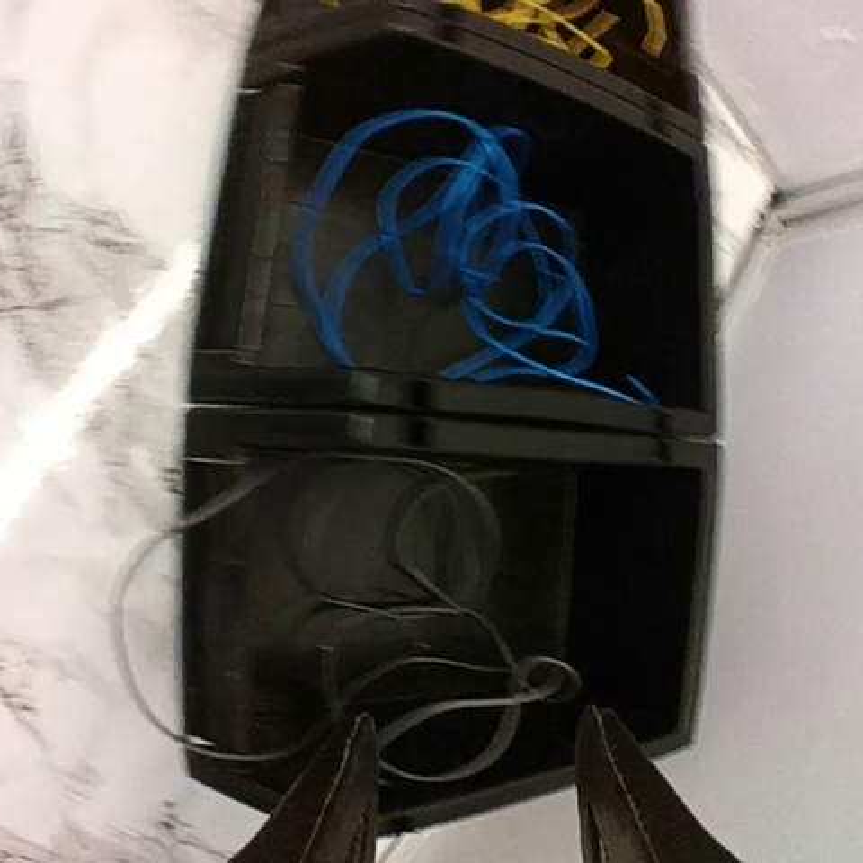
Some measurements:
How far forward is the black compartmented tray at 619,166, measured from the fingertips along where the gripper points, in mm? 194 mm
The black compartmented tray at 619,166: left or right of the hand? right
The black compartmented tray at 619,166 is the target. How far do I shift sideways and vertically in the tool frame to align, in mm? right by 59 mm / up by 81 mm
